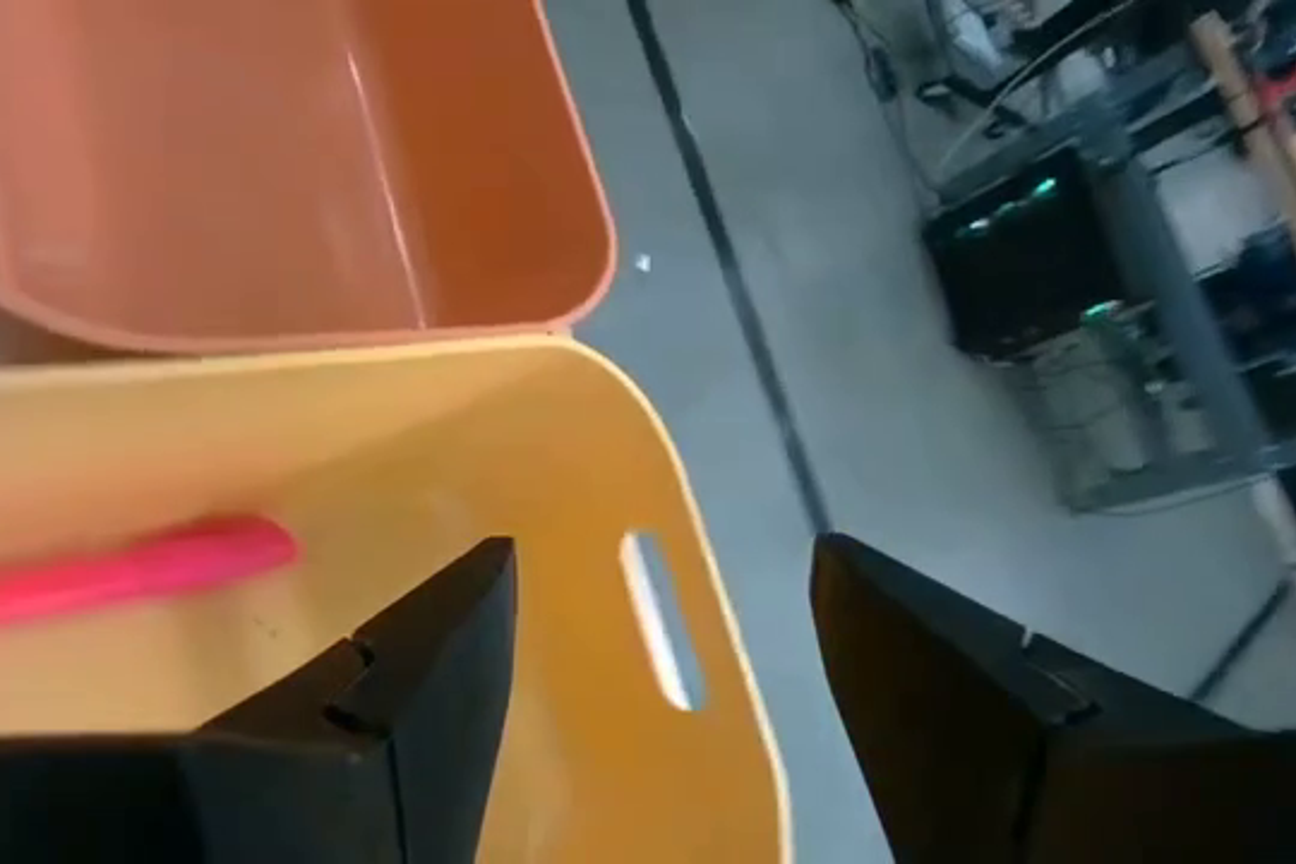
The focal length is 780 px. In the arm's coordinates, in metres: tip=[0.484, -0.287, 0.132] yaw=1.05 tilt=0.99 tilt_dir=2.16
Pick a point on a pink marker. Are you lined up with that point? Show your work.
Pink marker: at (61, 584)
Where the gripper would land, going straight down: (364, 691)
Offset right in the picture ~ -0.072 m
Offset up in the picture ~ 0.014 m
Picture right, in the arm's axes = (cos(yaw), sin(yaw)) = (cos(1.05), sin(1.05)) = (0.498, 0.867)
Picture up, in the arm's axes = (-sin(yaw), cos(yaw)) = (-0.867, 0.498)
Move = offset right * picture right + offset up * picture up = -0.072 * (0.498, 0.867) + 0.014 * (-0.867, 0.498) = (-0.048, -0.055) m
New position = tip + move = (0.484, -0.287) + (-0.048, -0.055) = (0.436, -0.342) m
Distance to move = sqrt((-0.048)**2 + (-0.055)**2) = 0.073 m
Lined up (within 0.02 m)? 0.073 >= 0.02, so no
